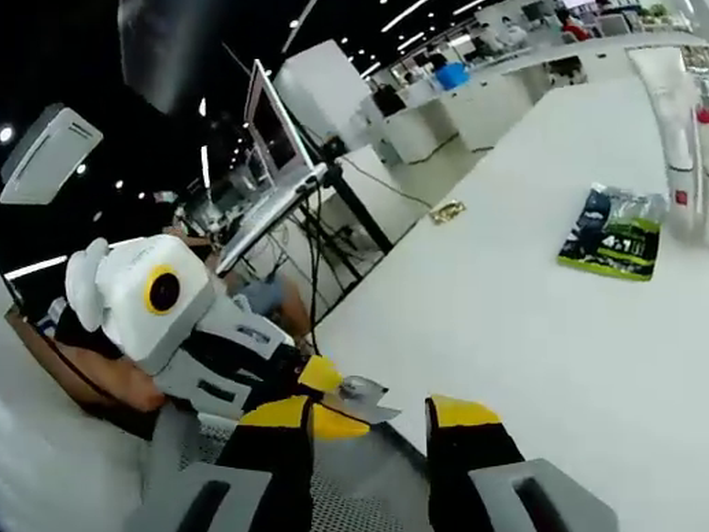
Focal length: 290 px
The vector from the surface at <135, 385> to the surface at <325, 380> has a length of 138 mm.
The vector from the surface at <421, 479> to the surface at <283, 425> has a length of 172 mm.
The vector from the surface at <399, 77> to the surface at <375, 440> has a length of 5823 mm.
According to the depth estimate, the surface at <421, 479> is 182 mm from the camera.
